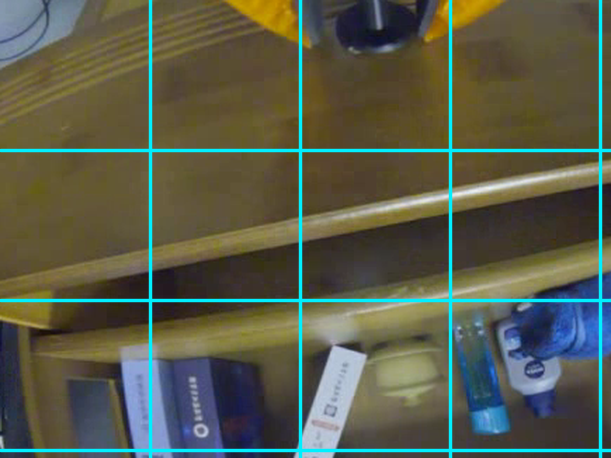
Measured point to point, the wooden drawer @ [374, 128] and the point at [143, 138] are 0.077 m apart.
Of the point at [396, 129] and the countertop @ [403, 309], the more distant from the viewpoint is the countertop @ [403, 309].
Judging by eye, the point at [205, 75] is 0.149 m from the camera.
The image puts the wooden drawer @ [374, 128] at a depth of 0.131 m.
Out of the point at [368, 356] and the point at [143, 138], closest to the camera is the point at [143, 138].
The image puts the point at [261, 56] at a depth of 0.147 m.
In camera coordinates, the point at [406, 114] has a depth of 0.130 m.
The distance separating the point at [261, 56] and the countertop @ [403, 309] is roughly 0.179 m.
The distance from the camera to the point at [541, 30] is 0.130 m.
